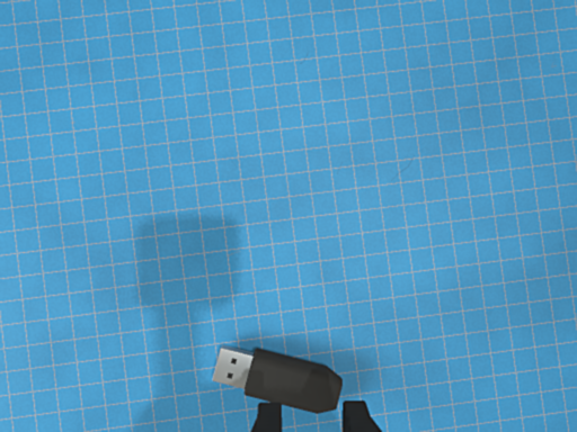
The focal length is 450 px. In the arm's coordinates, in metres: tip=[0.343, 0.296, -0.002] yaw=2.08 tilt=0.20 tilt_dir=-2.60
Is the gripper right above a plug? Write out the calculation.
Plug: pixel (280, 378)
Where the gripper would land: (303, 375)
Gap right in the picture ≈ -0.008 m
Gap up in the picture ≈ -0.001 m
Picture right, in the arm's axes = (cos(yaw), sin(yaw)) = (cos(2.08), sin(2.08)) = (-0.487, 0.873)
Picture up, in the arm's axes = (-sin(yaw), cos(yaw)) = (-0.873, -0.487)
Move = gap right × picture right + gap up × picture up = -0.008 × (-0.487, 0.873) + (-0.001) × (-0.873, -0.487) = (0.005, -0.006) m
New position = tip + move = (0.343, 0.296) + (0.005, -0.006) = (0.348, 0.290) m
Distance to move = √(0.005² + (-0.006)²) = 0.008 m
Lined up (within 0.02 m)? 0.008 < 0.02, so yes
